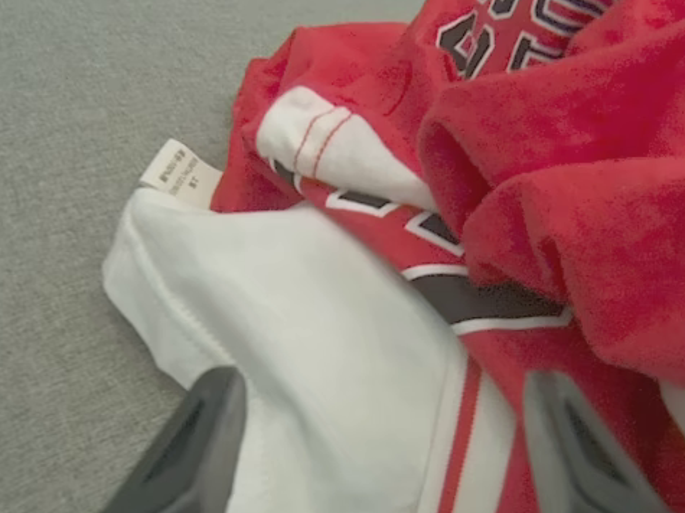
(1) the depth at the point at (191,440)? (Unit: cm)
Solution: Its depth is about 9.0 cm.
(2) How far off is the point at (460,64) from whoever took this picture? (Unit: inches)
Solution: It's 7.6 in away.
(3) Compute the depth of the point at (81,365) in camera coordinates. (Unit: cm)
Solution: It's roughly 19.4 cm from the lens.
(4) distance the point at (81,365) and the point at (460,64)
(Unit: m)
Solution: 0.131 m
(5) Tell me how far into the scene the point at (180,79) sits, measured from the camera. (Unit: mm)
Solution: 301 mm, roughly.
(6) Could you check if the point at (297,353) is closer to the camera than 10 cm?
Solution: No
